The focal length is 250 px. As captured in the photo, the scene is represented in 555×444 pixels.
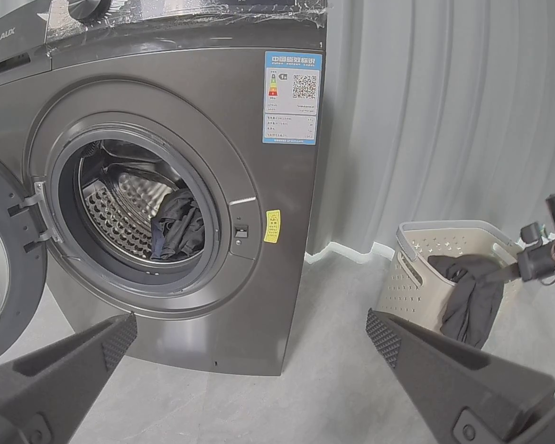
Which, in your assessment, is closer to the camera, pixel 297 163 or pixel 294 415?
pixel 297 163

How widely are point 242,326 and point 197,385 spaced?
26.4 centimetres

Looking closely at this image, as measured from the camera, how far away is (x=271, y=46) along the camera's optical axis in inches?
9.19

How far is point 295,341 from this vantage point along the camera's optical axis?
0.716 meters

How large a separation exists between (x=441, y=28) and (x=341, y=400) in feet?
3.876

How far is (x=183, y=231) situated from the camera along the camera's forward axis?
517mm

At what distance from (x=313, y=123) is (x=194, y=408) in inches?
26.12

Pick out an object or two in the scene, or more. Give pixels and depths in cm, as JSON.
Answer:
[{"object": "yellow sticker", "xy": [273, 226], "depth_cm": 35.5}, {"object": "washing machine", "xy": [170, 67], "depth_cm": 23.8}, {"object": "drum", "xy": [118, 207], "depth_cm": 64.3}, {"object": "blue-and-white label", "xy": [292, 97], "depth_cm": 26.5}]

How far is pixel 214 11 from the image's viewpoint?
201 millimetres

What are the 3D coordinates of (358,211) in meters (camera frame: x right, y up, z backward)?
(0.341, 0.039, -1.028)

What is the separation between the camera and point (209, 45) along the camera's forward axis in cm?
22.7

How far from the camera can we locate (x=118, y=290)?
44.0 centimetres

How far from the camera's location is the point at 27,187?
31.6 centimetres

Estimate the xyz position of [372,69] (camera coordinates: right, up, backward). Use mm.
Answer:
(351, 528, -750)

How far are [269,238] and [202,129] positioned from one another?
18.2 cm

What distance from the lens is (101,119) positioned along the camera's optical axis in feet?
0.902

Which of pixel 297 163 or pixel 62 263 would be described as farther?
pixel 62 263

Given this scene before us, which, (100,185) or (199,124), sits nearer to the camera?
(199,124)
